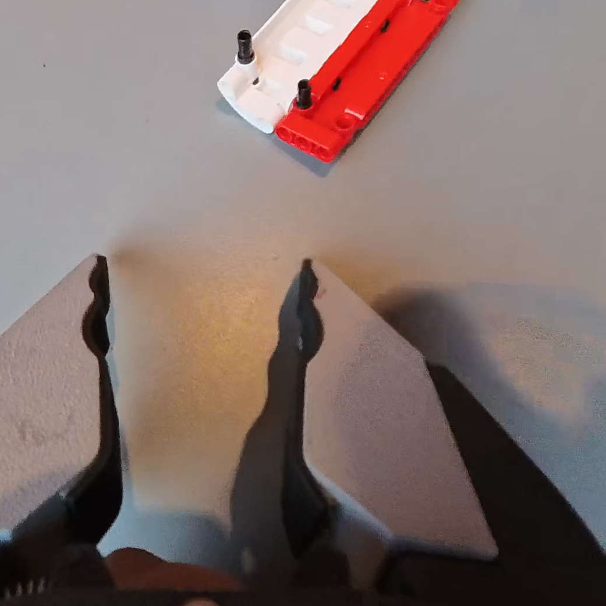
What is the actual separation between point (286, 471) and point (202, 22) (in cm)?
17.3

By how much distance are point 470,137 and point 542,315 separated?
0.068 meters

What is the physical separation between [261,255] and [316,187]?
33 mm

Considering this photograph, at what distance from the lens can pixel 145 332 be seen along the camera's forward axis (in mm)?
143

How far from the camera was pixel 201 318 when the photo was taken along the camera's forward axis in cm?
14.9

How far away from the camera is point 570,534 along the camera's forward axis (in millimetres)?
72

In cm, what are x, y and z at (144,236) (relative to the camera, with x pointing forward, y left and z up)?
(15.1, 5.6, 2.3)

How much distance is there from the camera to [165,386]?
0.141 metres

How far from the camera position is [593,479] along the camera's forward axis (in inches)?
6.43

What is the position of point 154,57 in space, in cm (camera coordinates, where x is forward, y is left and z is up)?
(16.9, 5.8, 9.3)

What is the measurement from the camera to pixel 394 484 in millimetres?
74

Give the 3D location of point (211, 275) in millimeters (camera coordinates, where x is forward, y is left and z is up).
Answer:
(153, 33, 10)

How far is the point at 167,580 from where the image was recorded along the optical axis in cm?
12.3

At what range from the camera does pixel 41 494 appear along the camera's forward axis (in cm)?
6.1

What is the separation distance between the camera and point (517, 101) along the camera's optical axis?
0.195m
